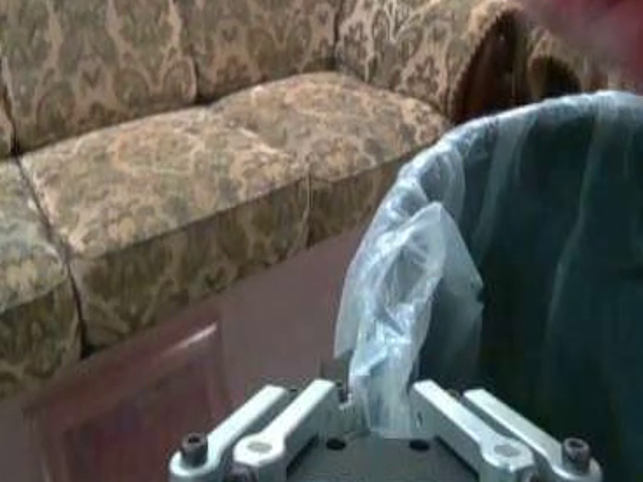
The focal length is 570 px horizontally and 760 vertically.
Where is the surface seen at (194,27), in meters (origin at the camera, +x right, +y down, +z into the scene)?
(-0.409, -0.519, 1.808)

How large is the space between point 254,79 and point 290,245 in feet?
2.211

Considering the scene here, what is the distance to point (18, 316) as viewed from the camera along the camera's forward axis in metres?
1.099

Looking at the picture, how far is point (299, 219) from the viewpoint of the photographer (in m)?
1.420

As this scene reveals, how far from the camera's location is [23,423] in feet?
2.405

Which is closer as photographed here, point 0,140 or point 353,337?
point 353,337

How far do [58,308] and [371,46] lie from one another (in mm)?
1228

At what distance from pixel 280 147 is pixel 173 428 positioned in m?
0.913

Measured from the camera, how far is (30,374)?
3.628ft

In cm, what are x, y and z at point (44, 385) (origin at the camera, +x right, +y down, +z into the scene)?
(-36.8, 14.2, 77.4)

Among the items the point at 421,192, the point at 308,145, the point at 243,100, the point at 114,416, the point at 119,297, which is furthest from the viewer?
the point at 243,100

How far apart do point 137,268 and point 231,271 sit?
220 millimetres

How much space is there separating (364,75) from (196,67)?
1.890ft

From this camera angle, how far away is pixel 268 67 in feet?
6.372

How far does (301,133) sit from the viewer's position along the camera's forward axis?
1.588m

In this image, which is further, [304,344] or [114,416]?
[304,344]

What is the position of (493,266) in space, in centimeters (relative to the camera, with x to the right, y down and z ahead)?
(9.0, 1.0, 29.6)

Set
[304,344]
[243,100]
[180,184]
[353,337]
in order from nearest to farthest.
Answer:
[353,337]
[304,344]
[180,184]
[243,100]

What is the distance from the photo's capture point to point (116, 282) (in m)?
1.189

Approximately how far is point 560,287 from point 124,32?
1.643 metres

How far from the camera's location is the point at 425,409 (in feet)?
0.576

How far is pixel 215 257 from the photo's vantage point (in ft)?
4.272

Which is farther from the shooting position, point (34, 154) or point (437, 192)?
point (34, 154)
